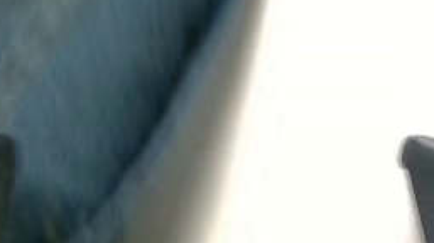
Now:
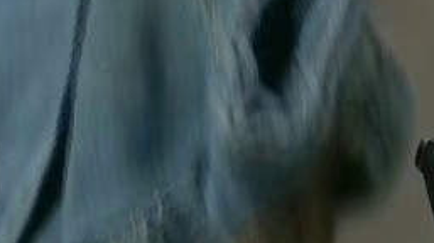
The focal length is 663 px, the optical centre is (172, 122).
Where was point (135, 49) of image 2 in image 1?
moved
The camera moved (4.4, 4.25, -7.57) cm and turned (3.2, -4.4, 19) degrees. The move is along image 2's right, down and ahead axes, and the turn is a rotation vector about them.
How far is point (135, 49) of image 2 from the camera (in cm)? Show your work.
In image 1: it moved, so can't triangulate
Estimated depth ≈ 15.8 cm
